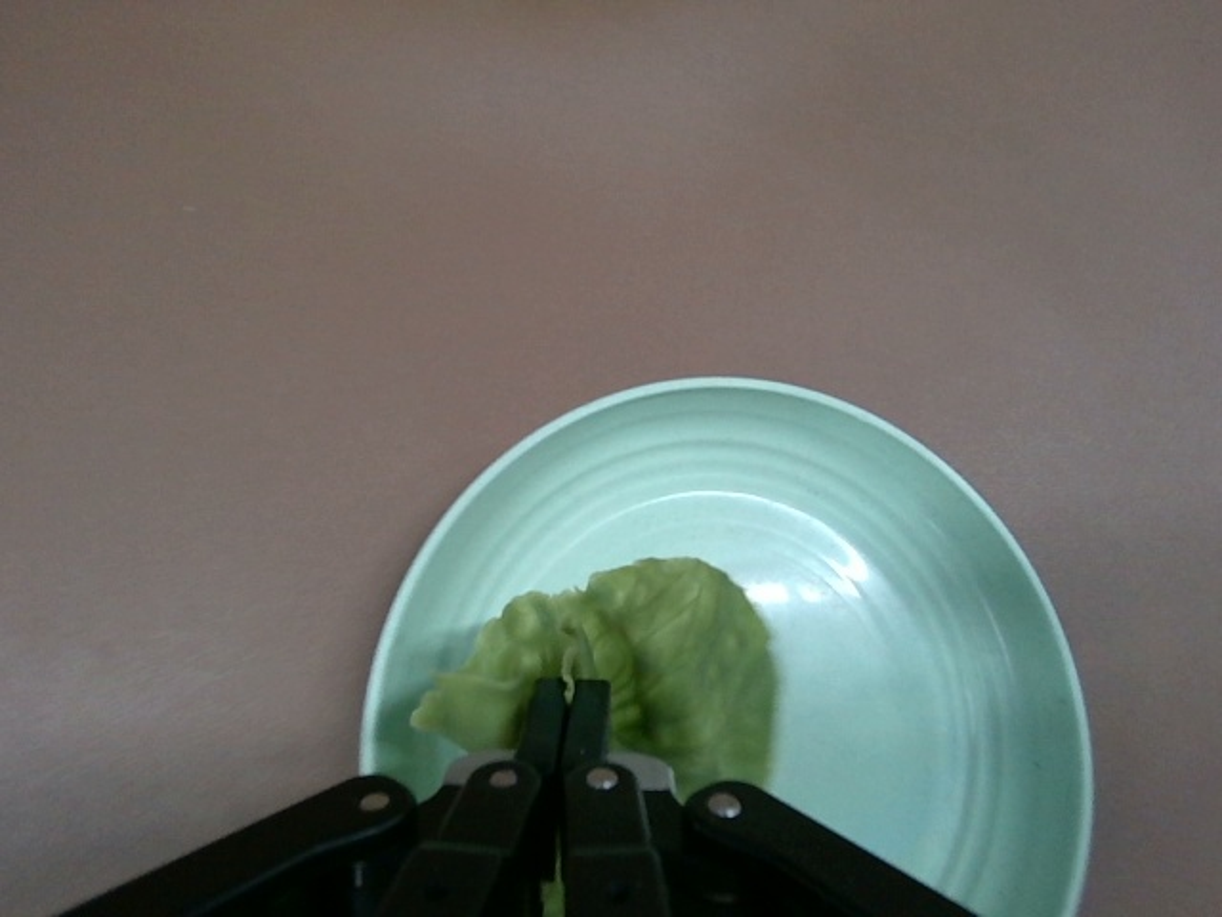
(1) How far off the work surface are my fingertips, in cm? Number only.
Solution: 5.3
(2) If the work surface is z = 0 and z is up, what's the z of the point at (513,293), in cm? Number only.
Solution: 0.0
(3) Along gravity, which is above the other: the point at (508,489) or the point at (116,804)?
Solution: point at (508,489)
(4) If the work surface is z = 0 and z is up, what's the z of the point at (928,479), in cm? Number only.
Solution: 2.4
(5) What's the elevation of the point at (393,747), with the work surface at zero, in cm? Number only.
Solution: 2.3
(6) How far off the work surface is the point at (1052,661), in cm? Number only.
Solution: 2.5
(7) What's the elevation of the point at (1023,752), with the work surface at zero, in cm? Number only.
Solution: 1.7
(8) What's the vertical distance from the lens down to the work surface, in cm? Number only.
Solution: 22.7
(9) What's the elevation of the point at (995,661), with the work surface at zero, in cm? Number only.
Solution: 1.6
